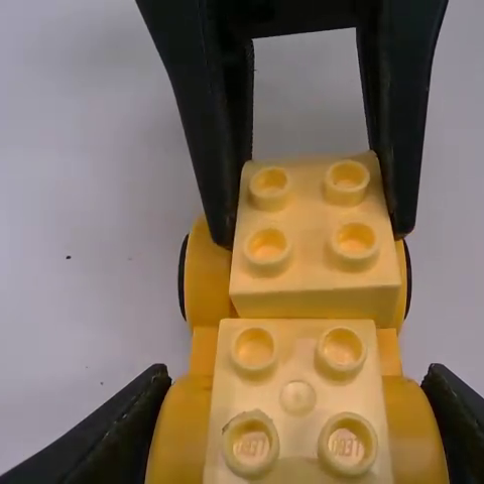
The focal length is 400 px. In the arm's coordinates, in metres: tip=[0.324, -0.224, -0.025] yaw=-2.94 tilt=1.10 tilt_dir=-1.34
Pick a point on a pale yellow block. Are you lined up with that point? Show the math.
Pale yellow block: at (299, 389)
Going straight down, the gripper lands at: (291, 388)
Error right in the picture ≈ 0.003 m
Error up in the picture ≈ -0.008 m
Picture right, in the arm's axes = (cos(yaw), sin(yaw)) = (cos(-2.94), sin(-2.94)) = (-0.980, -0.200)
Picture up, in the arm's axes = (-sin(yaw), cos(yaw)) = (0.200, -0.980)
Move = error right · picture right + error up · picture up = 0.003 · (-0.980, -0.200) + (-0.008) · (0.200, -0.980) = (-0.005, 0.007) m
New position = tip + move = (0.324, -0.224) + (-0.005, 0.007) = (0.319, -0.217) m
Length of the move = √((-0.005)² + 0.007²) = 0.009 m
Lined up (within 0.02 m)? 0.009 < 0.02, so yes
